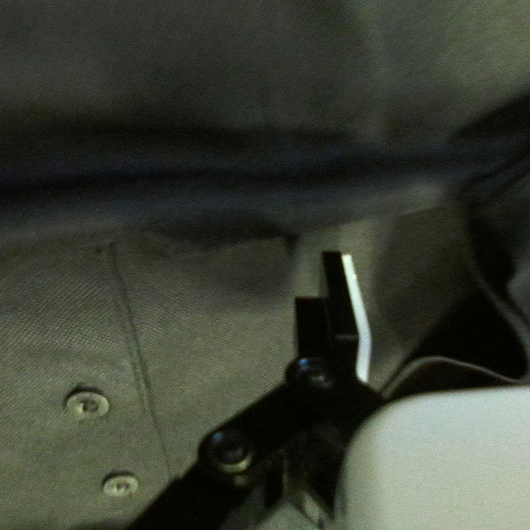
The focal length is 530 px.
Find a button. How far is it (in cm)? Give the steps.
Pixel: (88, 405)
Endpoints: (66, 404), (108, 404)
Apparent span = 108 - 66 = 42 px
True span ≈ 1.2 cm
Distance = focal length · true span / apparent span = 530 · 1.2 / 42 = 15.1 cm
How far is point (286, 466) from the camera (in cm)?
9.7
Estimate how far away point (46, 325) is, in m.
0.130
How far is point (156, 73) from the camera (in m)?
0.104
